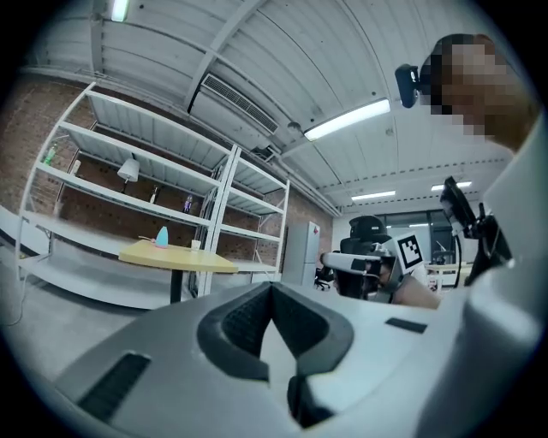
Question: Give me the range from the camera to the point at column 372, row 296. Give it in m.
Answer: It's about 0.17 m away.

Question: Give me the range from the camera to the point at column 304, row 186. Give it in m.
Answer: It's about 3.08 m away.

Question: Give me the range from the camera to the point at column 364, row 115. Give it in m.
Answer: It's about 1.12 m away.

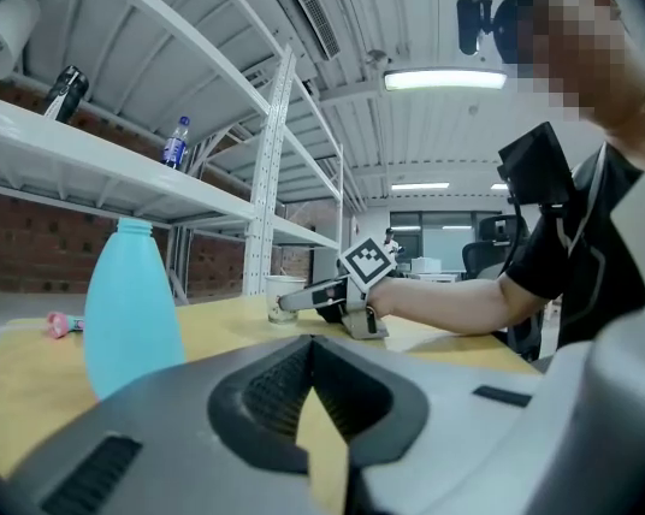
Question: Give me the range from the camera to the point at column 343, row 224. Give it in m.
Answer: It's about 2.30 m away.

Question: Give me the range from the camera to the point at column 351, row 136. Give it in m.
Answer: It's about 2.45 m away.

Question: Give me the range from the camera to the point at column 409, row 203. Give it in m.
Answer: It's about 4.53 m away.

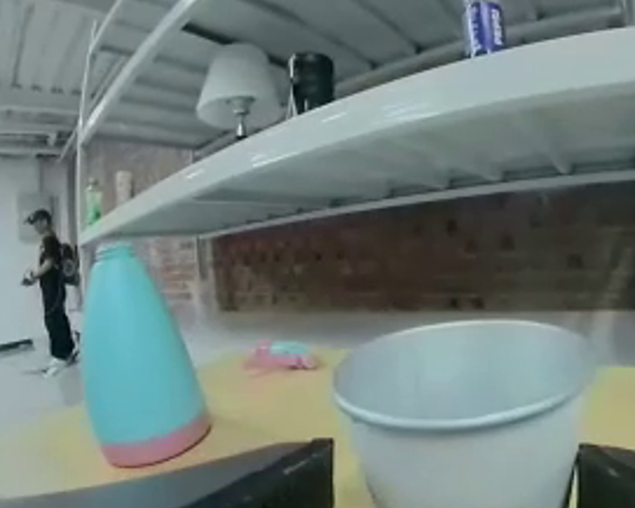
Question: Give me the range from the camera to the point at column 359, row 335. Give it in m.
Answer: It's about 0.91 m away.

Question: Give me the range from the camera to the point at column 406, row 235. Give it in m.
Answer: It's about 1.08 m away.

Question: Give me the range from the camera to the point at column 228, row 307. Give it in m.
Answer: It's about 1.90 m away.

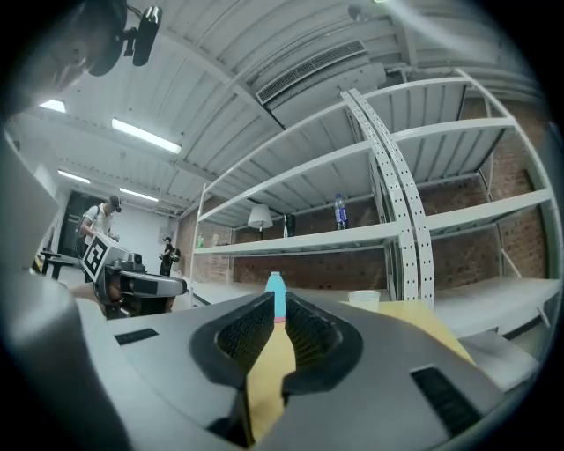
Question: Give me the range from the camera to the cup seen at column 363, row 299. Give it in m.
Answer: It's about 0.25 m away.

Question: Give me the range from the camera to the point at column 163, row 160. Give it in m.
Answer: It's about 1.89 m away.

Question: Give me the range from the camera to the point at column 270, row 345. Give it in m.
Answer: It's about 0.22 m away.

